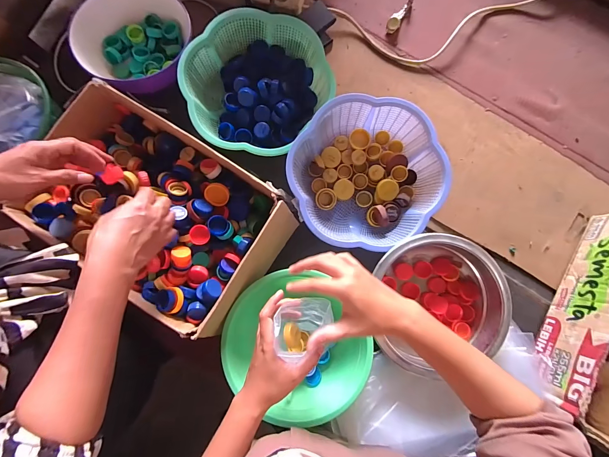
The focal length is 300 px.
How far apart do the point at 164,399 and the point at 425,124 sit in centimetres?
66.4

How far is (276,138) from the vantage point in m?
0.568

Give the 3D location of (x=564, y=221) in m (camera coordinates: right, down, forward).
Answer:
(0.501, -0.013, 0.583)

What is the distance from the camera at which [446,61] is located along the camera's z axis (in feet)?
2.019

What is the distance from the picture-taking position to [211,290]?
0.459 metres

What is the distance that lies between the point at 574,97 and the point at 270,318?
28.99 inches

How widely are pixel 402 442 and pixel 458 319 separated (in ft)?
0.741

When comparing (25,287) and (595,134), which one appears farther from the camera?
(595,134)

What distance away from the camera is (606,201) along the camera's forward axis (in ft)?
1.913

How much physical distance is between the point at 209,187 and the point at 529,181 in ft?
1.982

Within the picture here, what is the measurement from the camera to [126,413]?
48.4 cm

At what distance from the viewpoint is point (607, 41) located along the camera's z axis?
632 millimetres

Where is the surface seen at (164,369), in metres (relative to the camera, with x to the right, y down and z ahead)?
(-0.258, 0.258, 0.537)

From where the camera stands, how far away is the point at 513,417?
30.8 centimetres

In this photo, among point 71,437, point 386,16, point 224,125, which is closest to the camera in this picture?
point 71,437

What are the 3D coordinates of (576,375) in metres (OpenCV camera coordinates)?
(0.408, 0.221, 0.452)

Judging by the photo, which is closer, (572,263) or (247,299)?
(247,299)

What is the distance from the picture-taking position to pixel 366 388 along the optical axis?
477 millimetres

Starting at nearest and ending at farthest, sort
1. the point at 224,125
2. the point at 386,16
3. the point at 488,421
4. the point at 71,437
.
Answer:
the point at 71,437
the point at 488,421
the point at 224,125
the point at 386,16

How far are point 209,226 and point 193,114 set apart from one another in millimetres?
195

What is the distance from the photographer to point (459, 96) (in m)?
0.609

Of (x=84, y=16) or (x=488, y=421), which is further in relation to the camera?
(x=84, y=16)

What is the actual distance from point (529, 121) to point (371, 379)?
23.01 inches
